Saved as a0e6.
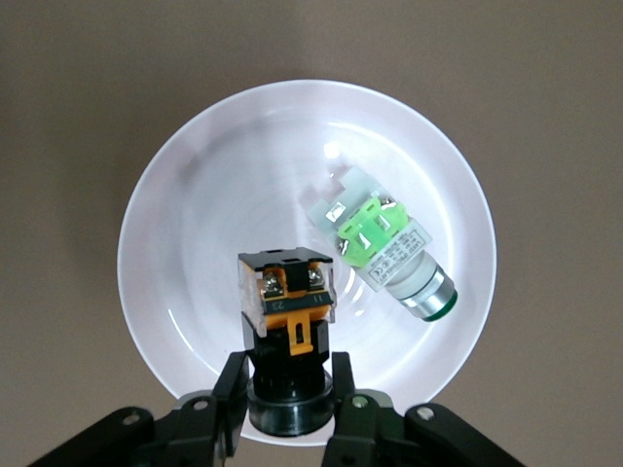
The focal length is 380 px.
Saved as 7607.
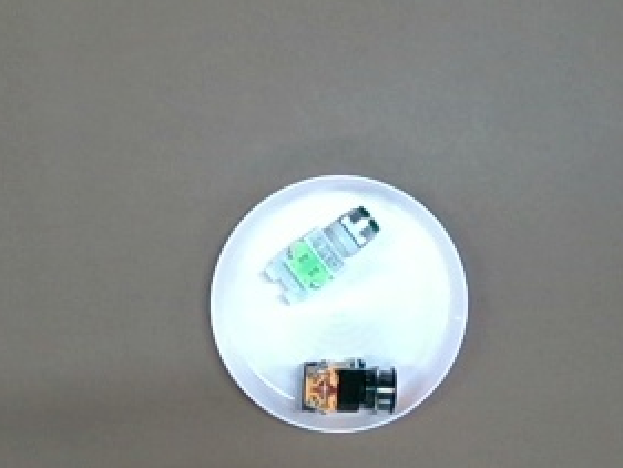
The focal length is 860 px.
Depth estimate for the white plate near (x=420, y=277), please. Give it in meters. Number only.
0.63
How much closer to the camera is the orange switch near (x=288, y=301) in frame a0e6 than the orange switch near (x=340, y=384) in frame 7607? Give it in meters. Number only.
0.48
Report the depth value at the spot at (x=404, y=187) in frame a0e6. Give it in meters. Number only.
0.19
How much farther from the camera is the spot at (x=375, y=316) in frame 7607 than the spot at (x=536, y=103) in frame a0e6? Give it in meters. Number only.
0.44
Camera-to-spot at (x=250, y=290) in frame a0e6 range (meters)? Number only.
0.13
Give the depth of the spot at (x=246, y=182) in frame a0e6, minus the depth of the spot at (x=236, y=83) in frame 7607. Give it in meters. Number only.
-0.44
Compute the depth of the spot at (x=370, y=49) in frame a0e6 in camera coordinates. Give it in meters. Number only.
0.18
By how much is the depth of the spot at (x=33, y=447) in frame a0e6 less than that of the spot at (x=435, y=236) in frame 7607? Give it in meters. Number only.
0.42
